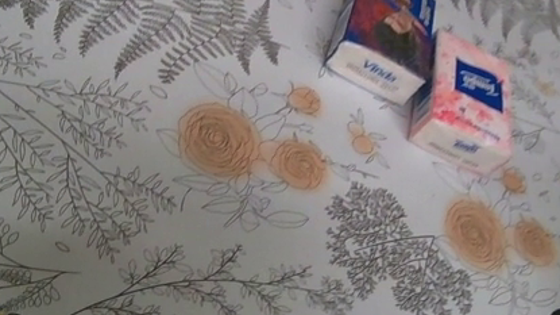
Does the small pink carton at 462,110 span less than 3 inches in width?
Answer:
yep
What 3D move in camera directions (left/right, up/down, forward/back) takes the box at 381,49 to the position of the small pink carton at 462,110? Give it in inches. Count left and down and forward as positive.
Answer:
(-1.7, 1.3, 0.0)
